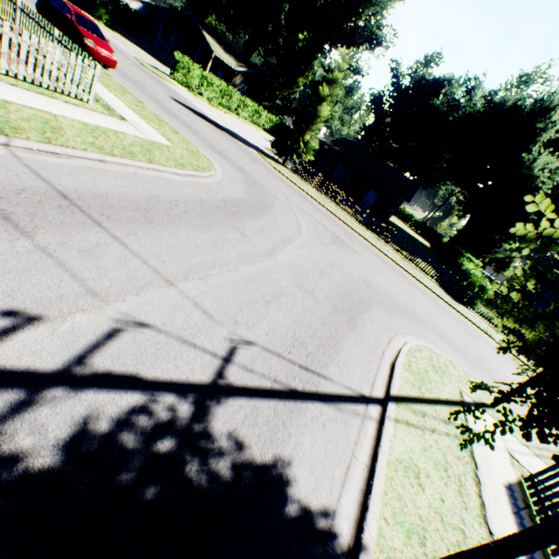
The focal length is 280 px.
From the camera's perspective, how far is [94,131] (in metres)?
7.98

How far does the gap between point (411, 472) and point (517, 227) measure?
13.4 ft

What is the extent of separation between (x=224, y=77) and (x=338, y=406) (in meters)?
48.6

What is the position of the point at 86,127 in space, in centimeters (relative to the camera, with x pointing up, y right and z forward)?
(425, -542, 783)

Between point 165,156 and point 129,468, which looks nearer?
point 129,468

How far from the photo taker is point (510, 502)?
539 centimetres

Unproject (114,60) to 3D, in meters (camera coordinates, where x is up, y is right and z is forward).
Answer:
(11.83, -8.90, 15.12)

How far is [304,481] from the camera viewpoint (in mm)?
3561

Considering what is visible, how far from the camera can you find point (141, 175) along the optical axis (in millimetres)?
7723

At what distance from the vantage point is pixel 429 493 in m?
4.42

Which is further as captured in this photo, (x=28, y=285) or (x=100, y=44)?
(x=100, y=44)

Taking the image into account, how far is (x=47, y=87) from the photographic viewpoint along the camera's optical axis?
881cm

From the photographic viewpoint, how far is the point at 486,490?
5.26 m

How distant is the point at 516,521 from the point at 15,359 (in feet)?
26.8

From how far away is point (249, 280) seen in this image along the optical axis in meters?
6.55

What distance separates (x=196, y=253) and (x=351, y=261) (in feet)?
27.1

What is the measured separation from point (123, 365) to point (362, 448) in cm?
384

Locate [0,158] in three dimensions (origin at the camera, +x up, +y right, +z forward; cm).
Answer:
(220, -508, 509)

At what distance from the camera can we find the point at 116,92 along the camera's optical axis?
12.5m

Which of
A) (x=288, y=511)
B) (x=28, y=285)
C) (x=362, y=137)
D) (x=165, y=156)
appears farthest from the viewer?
(x=362, y=137)

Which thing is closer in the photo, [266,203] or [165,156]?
[165,156]

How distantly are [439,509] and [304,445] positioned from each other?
7.95 feet

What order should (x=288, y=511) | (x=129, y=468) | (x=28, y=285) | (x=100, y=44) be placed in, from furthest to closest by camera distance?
1. (x=100, y=44)
2. (x=28, y=285)
3. (x=288, y=511)
4. (x=129, y=468)
